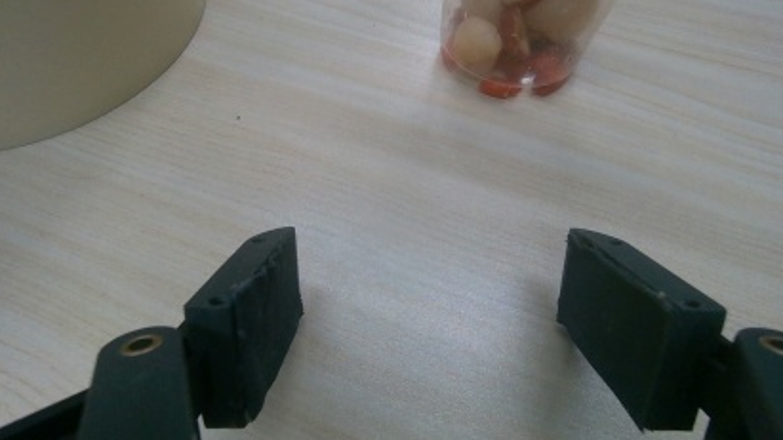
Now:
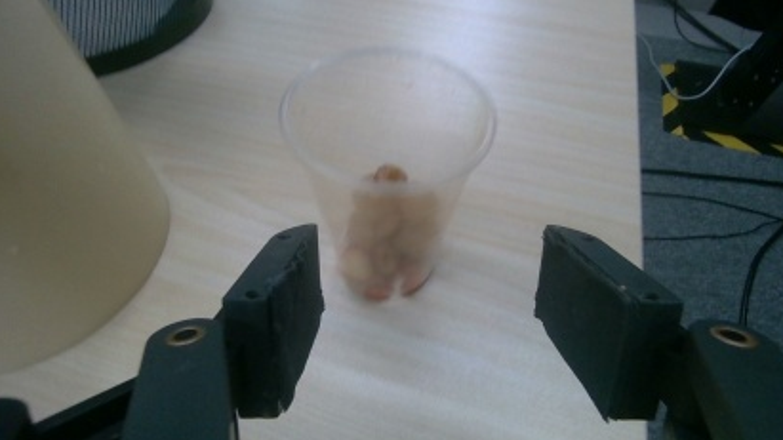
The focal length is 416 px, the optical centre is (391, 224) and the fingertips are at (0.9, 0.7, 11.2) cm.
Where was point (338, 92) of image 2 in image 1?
out of view
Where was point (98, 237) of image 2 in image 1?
out of view
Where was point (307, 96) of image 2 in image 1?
out of view
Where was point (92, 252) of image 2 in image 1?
out of view
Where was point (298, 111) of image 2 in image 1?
out of view
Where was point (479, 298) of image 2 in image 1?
[642, 107]
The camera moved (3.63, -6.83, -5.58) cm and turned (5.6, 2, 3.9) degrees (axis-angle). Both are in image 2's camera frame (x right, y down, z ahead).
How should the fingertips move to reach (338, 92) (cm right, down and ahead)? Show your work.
Match in image 1: out of view, so can't triangulate
Depth by eye ≈ 16.3 cm
Right of the camera = (x − centre x) × depth / focal length = (338 − 391) × 16.3 / 416 = -2.1 cm
Down from the camera = (y − centre y) × depth / focal length = (92 − 224) × 16.3 / 416 = -5.2 cm
Offset = (right, down, depth) − fingertips = (-2.1, -5.2, 16.3) − (0.9, 0.7, 11.2) = (-3.0, -5.9, 5.1) cm
If I closed now, would that point be between the fingertips? no
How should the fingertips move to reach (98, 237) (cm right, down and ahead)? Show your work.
Match in image 1: out of view, so can't triangulate
Depth by eye ≈ 17.7 cm
Right of the camera = (x − centre x) × depth / focal length = (98 − 391) × 17.7 / 416 = -12.5 cm
Down from the camera = (y − centre y) × depth / focal length = (237 − 224) × 17.7 / 416 = 0.6 cm
Offset = (right, down, depth) − fingertips = (-12.5, 0.6, 17.7) − (0.9, 0.7, 11.2) = (-13.4, -0.1, 6.5) cm
If I closed now, would that point be between the fingertips? no
